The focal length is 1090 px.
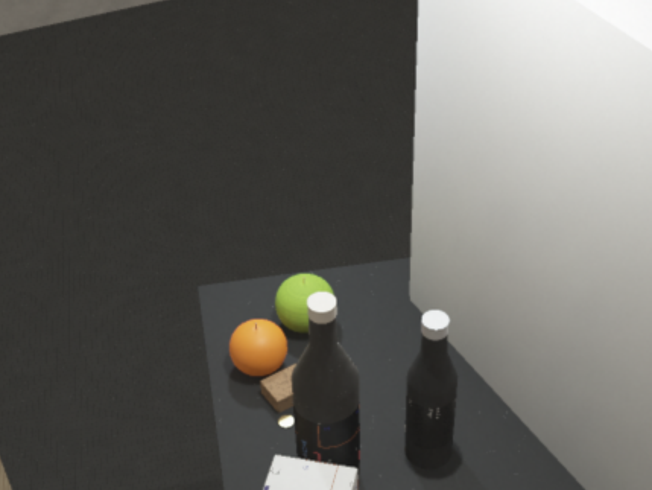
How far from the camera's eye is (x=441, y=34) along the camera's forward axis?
1250 mm

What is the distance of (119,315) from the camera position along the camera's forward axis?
9.358ft

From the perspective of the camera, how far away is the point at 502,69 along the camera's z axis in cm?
116.4

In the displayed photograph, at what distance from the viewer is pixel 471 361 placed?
146.4cm

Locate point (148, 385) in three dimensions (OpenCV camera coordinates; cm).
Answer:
(-43.3, 34.3, 266.2)

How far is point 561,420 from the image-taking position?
130.3 centimetres

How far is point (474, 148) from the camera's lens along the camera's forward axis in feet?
4.164

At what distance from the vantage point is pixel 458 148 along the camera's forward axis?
4.277 feet

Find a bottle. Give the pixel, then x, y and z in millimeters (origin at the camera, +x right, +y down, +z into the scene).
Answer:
(326, 393), at (0, 161, 1180)

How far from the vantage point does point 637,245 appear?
105.7 centimetres
